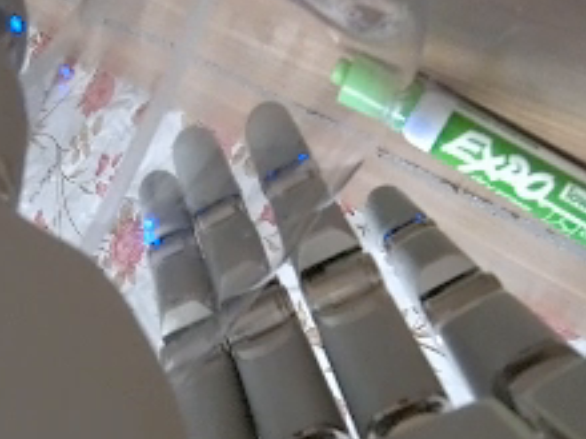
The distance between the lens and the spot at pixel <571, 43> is 147 millimeters.
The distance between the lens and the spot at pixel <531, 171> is 197 millimeters.
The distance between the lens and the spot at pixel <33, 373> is 45 millimeters.
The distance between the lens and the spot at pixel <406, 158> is 303 millimeters.
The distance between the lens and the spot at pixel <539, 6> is 141 millimeters.
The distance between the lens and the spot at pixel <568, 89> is 164 millimeters.
